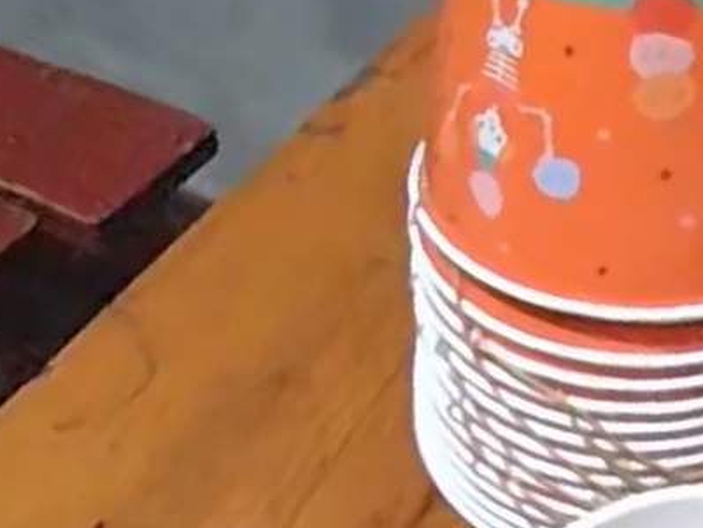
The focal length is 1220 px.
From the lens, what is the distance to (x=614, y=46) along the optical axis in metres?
0.362

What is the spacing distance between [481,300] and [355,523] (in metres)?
0.136

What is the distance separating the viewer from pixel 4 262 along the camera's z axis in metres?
1.005

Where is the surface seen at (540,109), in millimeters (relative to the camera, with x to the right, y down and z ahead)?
(60, -49, 382)

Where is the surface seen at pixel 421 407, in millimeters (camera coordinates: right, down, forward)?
(31, 60, 529)

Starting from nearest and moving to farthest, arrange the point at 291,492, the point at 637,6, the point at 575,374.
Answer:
the point at 637,6
the point at 575,374
the point at 291,492

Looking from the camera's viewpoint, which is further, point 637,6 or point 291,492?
point 291,492

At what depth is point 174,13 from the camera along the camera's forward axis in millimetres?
1378

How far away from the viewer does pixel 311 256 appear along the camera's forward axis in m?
0.636

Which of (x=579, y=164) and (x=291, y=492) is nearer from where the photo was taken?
(x=579, y=164)

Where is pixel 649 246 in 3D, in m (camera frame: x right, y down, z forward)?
(0.098, -0.006, 0.397)

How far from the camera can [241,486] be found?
54.1 cm

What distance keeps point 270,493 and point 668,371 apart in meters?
0.190

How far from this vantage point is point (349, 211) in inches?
25.89

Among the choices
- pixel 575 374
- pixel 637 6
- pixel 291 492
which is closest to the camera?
pixel 637 6

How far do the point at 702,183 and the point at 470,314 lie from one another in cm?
10.1

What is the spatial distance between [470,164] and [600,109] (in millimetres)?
56

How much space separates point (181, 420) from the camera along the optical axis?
572mm

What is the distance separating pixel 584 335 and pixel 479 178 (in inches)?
2.69

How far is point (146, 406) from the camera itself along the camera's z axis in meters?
0.580

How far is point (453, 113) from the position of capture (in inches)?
16.43

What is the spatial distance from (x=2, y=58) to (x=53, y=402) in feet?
2.376

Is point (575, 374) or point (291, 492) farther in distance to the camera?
point (291, 492)
